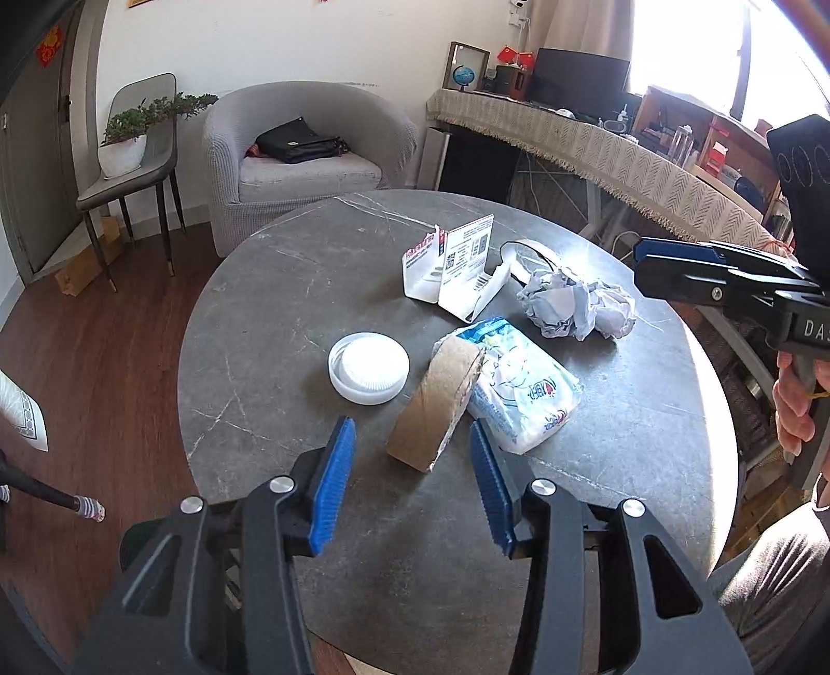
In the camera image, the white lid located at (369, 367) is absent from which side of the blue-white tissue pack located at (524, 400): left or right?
right
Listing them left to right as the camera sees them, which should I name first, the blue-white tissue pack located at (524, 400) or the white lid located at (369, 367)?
the white lid
